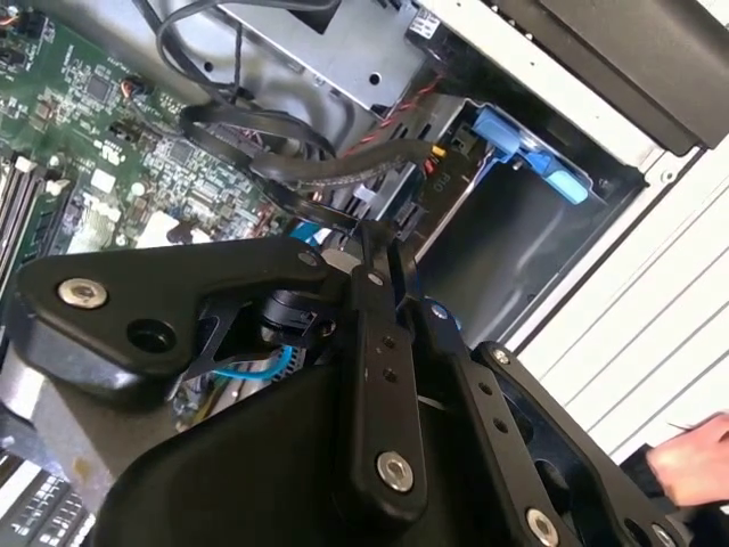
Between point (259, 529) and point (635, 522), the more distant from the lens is point (635, 522).
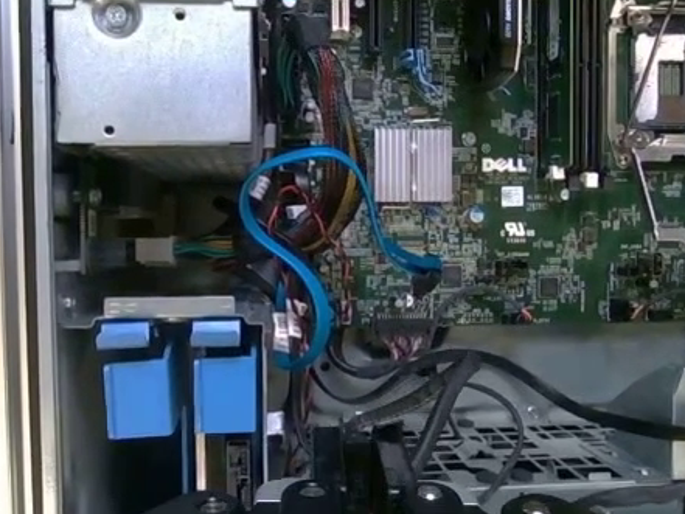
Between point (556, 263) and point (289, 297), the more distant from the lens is point (556, 263).
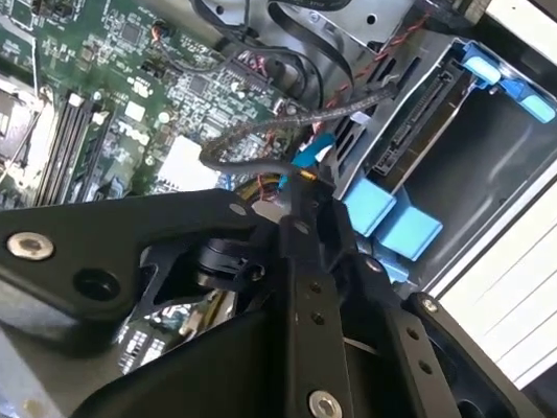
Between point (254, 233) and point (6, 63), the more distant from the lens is point (6, 63).
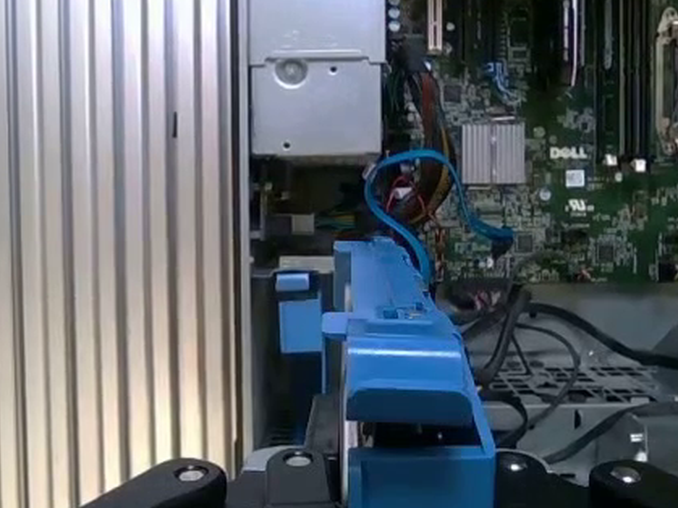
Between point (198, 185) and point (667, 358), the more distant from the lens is point (198, 185).
